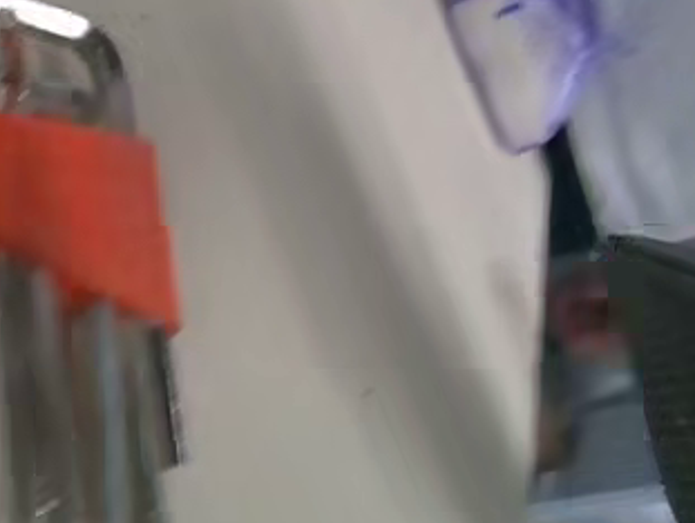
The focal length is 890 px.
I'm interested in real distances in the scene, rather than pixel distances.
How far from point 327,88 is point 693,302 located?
165 millimetres

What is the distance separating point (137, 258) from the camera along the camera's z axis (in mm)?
103

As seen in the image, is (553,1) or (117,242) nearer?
(117,242)

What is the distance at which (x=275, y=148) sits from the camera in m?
0.195

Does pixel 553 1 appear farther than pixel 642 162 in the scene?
No

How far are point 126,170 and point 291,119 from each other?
108 mm

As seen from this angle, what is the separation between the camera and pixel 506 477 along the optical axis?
0.317 meters

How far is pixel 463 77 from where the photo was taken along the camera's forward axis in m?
0.471

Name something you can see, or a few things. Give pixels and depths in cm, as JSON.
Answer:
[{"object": "hex key holder", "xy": [63, 213], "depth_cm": 9.3}]

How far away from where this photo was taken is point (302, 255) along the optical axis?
0.636 ft

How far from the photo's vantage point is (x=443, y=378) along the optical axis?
0.890 ft

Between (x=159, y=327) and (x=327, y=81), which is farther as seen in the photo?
(x=327, y=81)

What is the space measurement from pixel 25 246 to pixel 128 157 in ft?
0.068

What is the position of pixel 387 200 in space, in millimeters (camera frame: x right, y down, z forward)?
(11, -18, 264)

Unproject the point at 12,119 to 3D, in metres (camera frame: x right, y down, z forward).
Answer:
(-0.036, -0.015, 0.091)

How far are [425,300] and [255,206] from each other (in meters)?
0.108

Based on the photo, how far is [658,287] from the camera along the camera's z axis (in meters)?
0.096

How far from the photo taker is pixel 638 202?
67.8 centimetres
